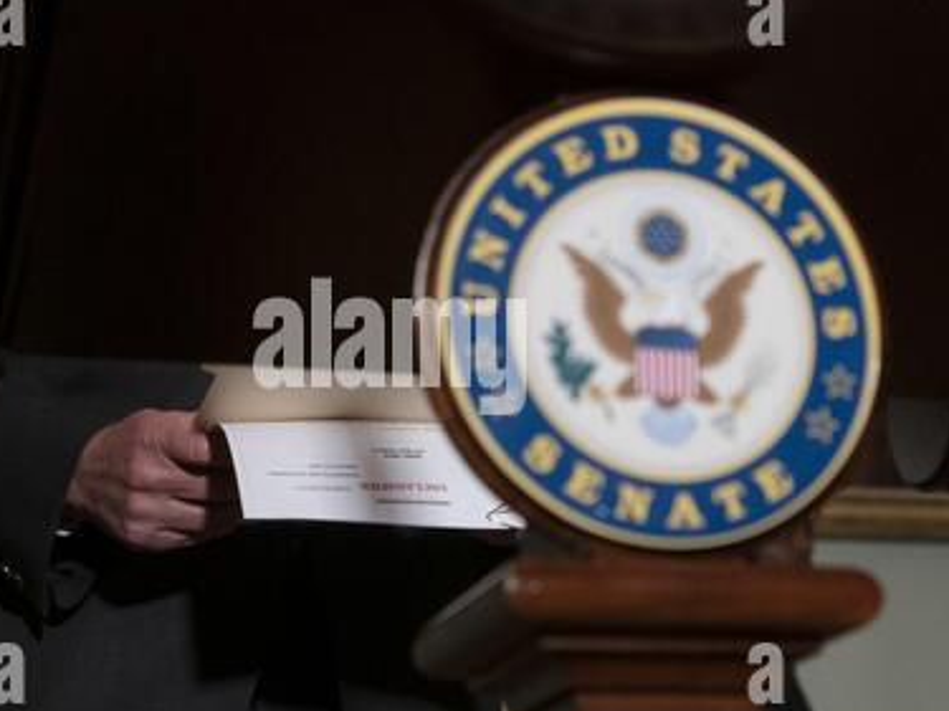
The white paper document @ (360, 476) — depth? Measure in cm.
182.9 centimeters

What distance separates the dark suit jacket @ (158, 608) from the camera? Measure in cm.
209.7 centimeters

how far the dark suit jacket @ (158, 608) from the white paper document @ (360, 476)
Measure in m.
0.326 meters

